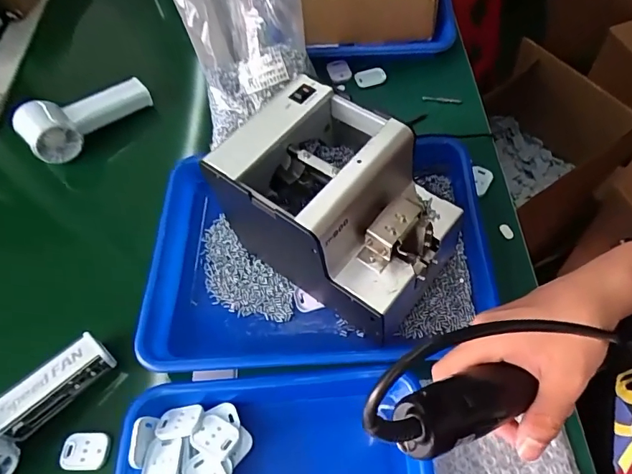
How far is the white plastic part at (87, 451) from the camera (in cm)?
39.8
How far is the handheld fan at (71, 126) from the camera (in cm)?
55.5
